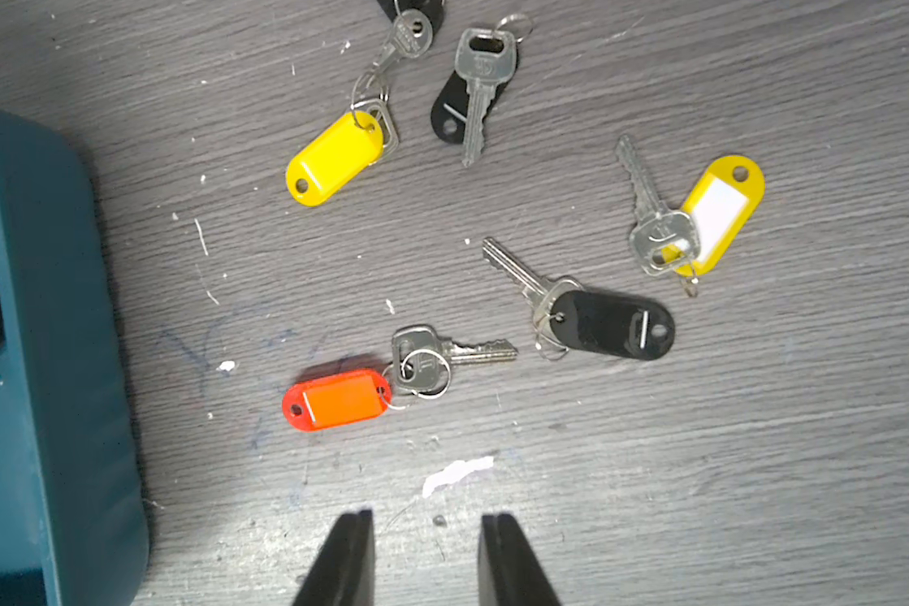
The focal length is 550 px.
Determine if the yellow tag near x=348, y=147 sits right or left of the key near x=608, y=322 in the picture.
left
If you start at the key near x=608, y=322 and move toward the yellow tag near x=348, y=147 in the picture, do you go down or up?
up
